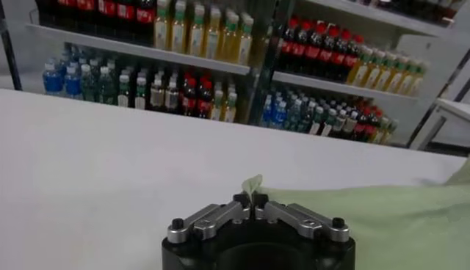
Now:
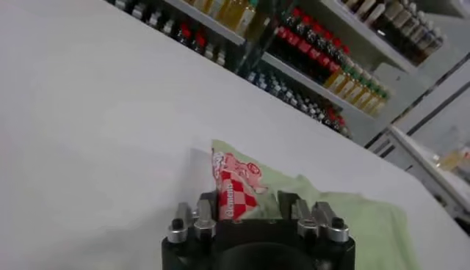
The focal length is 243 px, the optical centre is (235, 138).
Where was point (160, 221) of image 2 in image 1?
out of view
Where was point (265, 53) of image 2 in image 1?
[274, 72]
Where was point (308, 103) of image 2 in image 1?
[335, 106]
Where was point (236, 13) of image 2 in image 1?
[233, 46]
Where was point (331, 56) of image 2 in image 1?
[345, 51]
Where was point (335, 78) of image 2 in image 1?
[357, 71]
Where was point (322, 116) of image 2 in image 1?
[354, 113]
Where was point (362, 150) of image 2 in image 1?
[425, 157]
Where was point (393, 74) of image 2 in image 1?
[421, 43]
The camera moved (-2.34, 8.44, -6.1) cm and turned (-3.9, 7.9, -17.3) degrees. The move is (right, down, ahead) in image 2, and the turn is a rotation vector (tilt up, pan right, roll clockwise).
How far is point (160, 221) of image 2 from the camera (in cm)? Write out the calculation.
Same point in image 1: out of view, so can't triangulate
Depth: about 19.2 cm
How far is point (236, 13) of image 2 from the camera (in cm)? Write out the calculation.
Same point in image 1: (233, 46)
Lens distortion: small
Corrected for the turn = (233, 46) rotated by (3.9, -7.9, 17.3) degrees = (230, 25)
Parallax in y = 25 - 13 = 12 px
Pixels from centre = 25 - 138 = -113 px
Depth = (focal length * move down - pixels from centre * move ahead) / parallax = (243 * 8.44 - (-113) * (-6.1)) / 12 = (2050.92 - 689.3) / 12 = 1361.62 / 12 = 113.5 cm
